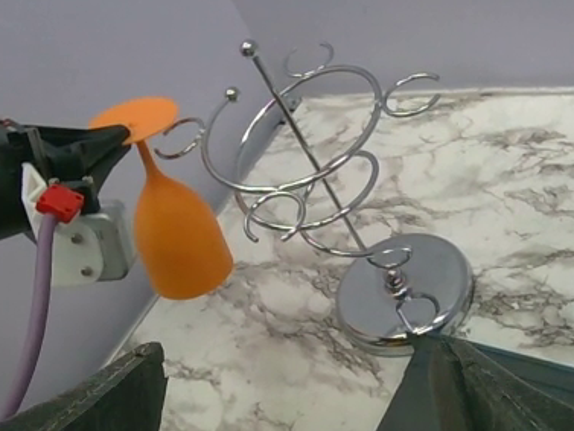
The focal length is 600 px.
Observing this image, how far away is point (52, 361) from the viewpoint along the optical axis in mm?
766

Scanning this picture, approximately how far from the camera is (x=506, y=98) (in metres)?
0.764

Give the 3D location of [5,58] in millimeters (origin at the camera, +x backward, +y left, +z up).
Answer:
(-706, 314, 174)

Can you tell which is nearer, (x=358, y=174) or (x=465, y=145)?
(x=465, y=145)

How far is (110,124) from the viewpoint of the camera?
500mm

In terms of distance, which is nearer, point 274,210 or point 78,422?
point 78,422

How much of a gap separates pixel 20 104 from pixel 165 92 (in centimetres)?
20.5

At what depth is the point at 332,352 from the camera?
24.11 inches

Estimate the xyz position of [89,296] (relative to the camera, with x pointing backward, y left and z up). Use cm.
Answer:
(-79.7, 26.1, -10.8)

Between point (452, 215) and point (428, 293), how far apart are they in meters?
0.121

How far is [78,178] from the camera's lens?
37.7 cm

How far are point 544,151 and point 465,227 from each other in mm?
131

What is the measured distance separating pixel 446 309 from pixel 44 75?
538 millimetres

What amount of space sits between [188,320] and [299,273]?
157 millimetres

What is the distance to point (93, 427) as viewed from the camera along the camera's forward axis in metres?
0.103

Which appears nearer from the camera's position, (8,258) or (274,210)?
(8,258)

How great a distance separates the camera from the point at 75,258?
13.20 inches

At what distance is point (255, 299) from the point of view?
72.2cm

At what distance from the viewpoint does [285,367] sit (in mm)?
627

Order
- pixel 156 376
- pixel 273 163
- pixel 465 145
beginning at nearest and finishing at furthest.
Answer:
1. pixel 156 376
2. pixel 465 145
3. pixel 273 163

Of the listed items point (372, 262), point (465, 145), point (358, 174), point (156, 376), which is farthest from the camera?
point (358, 174)

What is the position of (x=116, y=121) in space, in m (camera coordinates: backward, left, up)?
(-0.502, 0.137, 0.075)

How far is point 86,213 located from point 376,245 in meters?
0.400
